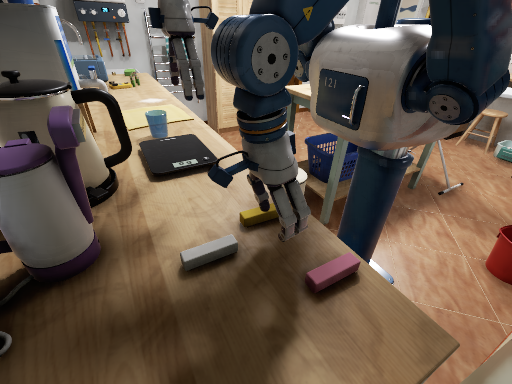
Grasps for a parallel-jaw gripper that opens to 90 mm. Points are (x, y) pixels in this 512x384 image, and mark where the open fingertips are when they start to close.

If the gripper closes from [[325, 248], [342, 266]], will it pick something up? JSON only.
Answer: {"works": false, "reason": "finger_hits_object"}

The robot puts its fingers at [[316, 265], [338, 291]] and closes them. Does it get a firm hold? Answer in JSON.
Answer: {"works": true}

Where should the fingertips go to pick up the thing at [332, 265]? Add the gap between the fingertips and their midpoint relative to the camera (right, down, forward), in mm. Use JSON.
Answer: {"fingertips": [[322, 264], [343, 286]], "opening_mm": 46, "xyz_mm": [116, 125, 382]}

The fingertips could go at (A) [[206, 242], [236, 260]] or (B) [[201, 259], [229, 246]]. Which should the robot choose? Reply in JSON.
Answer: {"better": "A", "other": "too_narrow"}

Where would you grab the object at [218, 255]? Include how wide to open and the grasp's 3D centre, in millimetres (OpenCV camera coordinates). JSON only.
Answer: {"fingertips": [[198, 242], [222, 269]], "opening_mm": 74, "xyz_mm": [-75, 102, 406]}

